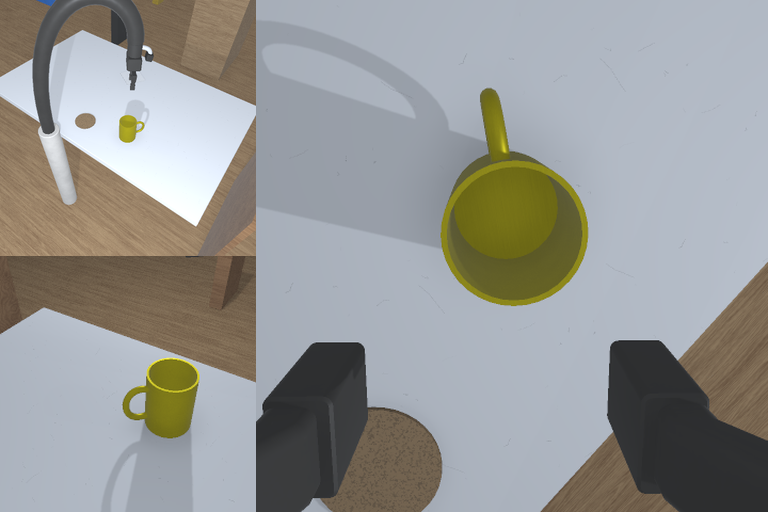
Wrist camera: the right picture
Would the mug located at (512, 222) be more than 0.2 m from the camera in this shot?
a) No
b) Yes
b)
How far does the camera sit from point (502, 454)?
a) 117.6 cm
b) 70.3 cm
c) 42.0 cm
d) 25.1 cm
c)
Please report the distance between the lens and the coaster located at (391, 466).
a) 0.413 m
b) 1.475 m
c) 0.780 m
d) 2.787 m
a)
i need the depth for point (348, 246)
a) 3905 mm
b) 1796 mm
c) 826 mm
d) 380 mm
d)
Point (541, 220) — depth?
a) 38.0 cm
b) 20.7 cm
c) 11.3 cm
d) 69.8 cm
a)
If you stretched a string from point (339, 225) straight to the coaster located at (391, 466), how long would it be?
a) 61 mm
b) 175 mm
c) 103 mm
b)
